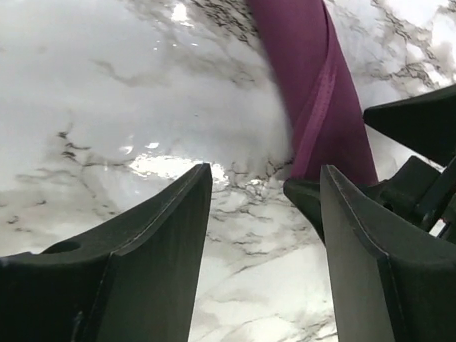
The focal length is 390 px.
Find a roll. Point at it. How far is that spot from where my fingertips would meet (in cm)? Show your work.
Where the fingertips would meet: at (264, 174), depth ≈ 14.9 cm
Roll: at (303, 70), depth ≈ 23.0 cm
Forward = object depth - fingertip depth = 23.0 - 14.9 = 8.1 cm
Right of the fingertips ≈ 1.9 cm
Down from the fingertips ≈ -5.1 cm
Straight-line distance = √(forward² + right² + down²) = √(8.1² + 1.9² + (-5.1)²) = 9.8 cm
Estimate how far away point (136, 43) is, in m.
0.19
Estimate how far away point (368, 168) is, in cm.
26.7
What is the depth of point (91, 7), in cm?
17.8
